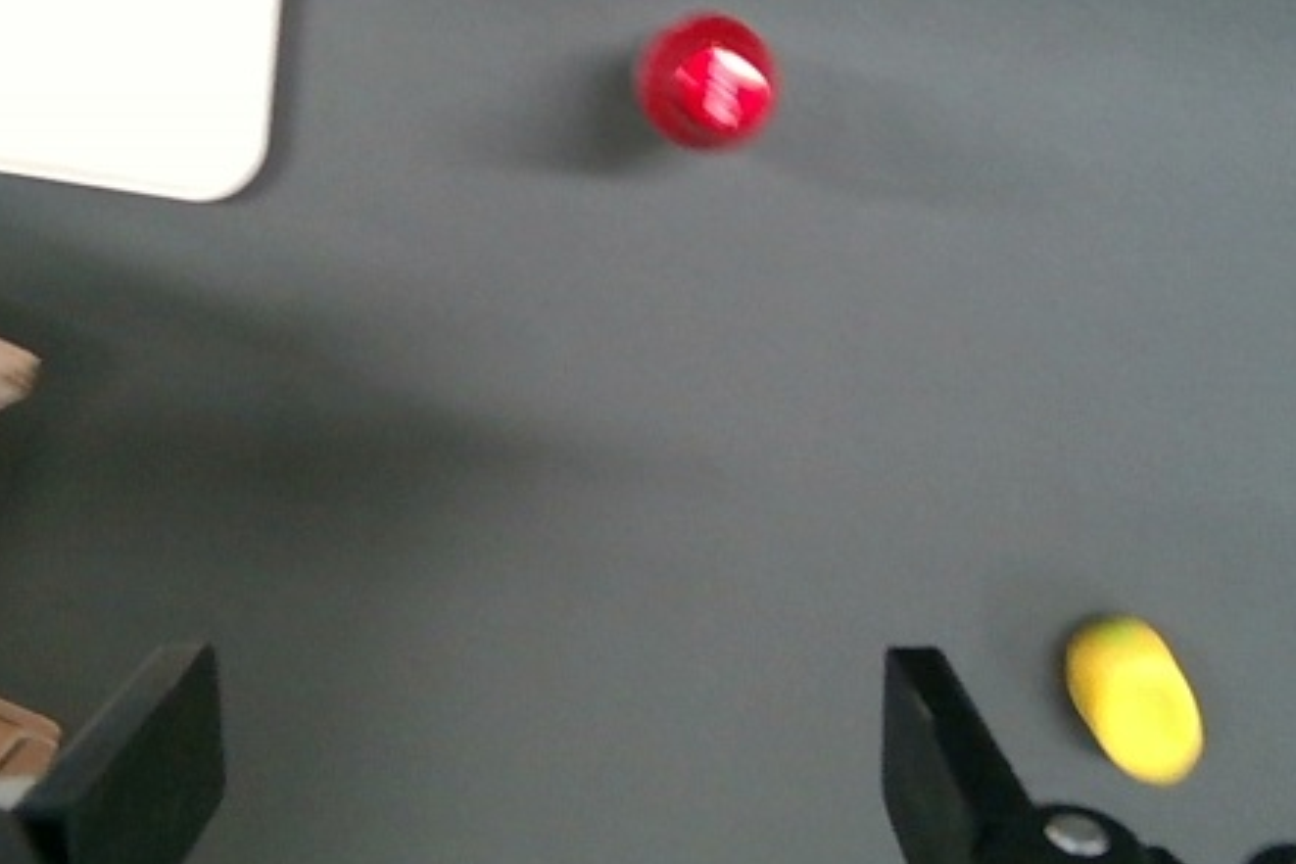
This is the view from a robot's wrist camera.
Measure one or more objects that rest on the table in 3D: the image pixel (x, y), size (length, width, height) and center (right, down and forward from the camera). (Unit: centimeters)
- yellow oval object: [1127, 686]; [7.8, 5.3, 4.2]; [24.2, 13.1, 60.4] cm

